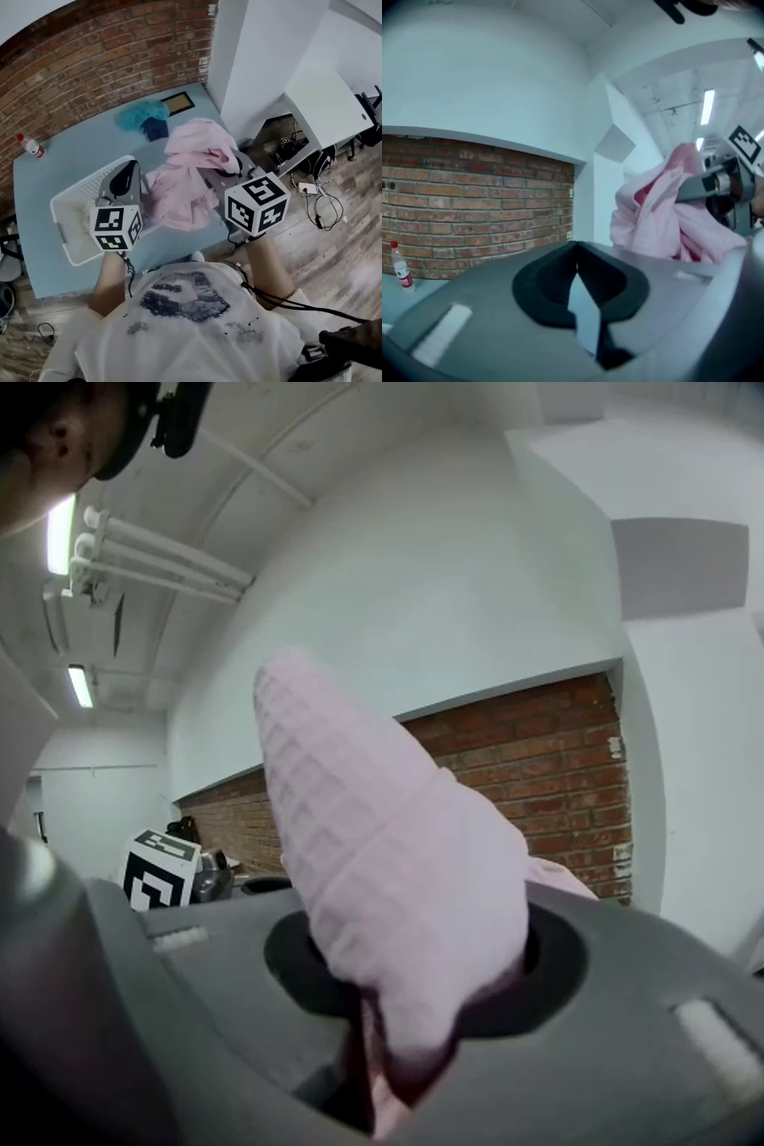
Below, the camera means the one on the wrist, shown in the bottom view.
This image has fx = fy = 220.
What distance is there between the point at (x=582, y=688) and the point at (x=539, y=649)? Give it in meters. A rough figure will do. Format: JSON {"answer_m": 0.20}
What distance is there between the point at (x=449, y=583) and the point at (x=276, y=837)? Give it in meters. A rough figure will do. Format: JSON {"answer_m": 1.52}
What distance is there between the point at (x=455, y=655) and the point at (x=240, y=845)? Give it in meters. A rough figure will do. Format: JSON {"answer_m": 2.02}
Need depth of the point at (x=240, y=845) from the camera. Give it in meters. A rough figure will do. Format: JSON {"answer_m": 1.71}
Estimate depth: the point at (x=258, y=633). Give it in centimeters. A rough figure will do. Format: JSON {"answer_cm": 117}
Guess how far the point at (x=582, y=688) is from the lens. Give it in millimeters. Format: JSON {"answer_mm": 450}
